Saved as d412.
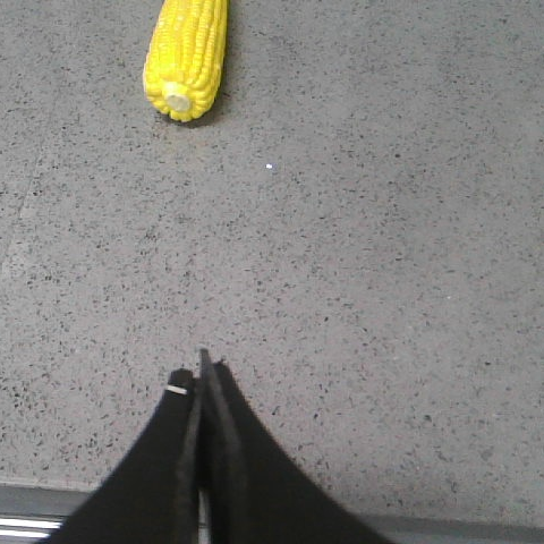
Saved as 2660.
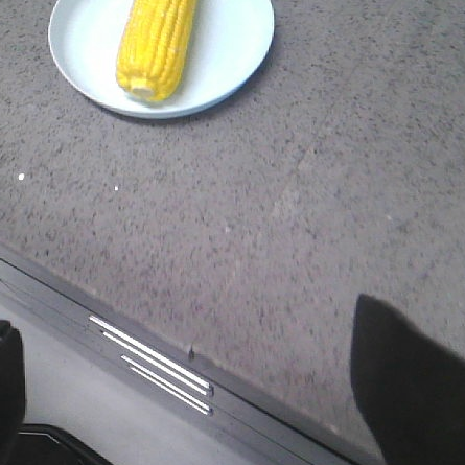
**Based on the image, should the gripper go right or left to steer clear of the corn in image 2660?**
right

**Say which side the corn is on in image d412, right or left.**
left

